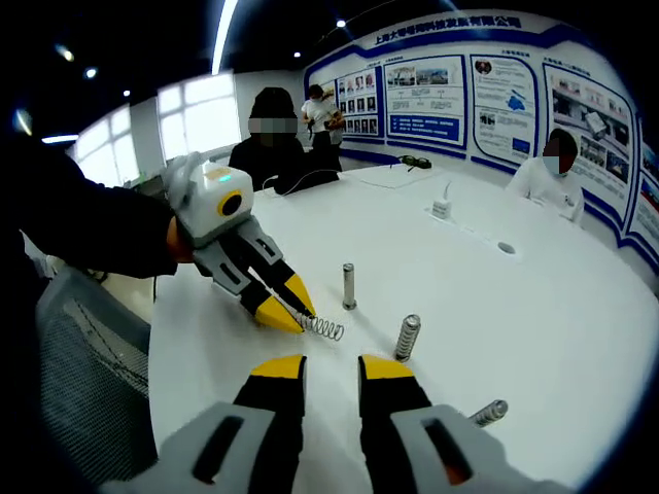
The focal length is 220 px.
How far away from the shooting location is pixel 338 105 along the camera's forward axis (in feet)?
10.358

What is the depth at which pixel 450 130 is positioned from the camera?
69.51 inches

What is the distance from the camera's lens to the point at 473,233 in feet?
1.249

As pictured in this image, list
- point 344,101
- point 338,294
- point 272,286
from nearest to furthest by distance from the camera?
point 272,286, point 338,294, point 344,101

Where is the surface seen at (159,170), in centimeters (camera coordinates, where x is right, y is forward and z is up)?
(-354.2, 309.0, 171.1)

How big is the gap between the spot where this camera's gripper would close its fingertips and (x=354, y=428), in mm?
79

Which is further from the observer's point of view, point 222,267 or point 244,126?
point 244,126

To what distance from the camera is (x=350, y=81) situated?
263.5 centimetres

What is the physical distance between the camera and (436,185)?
66.9 cm

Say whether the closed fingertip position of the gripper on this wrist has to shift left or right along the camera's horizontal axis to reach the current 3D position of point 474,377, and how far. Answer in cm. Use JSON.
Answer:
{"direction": "right", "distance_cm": 13.1}

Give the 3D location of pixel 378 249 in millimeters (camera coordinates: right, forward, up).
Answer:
(73, 349, 8)

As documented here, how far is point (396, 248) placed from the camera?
1.142 ft

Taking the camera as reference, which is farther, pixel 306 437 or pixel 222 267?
pixel 222 267

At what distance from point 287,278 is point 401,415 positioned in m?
0.177

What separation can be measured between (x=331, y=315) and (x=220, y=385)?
0.145 metres

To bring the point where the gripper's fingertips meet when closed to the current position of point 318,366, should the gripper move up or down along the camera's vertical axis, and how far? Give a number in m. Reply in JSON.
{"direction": "down", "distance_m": 0.045}

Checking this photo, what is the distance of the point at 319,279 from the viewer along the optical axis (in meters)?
0.295

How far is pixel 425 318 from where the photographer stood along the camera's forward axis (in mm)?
223

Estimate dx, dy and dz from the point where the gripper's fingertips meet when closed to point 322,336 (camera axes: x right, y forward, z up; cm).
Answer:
(-1.5, 9.1, -2.4)

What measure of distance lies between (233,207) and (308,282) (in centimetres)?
15.1

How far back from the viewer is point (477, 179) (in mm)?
791

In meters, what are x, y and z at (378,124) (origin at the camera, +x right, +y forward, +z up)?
(0.634, 2.626, 1.847)

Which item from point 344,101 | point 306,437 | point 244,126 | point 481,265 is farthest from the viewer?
point 244,126

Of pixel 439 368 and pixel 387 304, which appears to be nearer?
pixel 439 368

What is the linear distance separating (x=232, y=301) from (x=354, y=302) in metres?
0.162

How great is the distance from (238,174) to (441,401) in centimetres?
26.8

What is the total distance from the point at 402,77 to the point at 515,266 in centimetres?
275.6
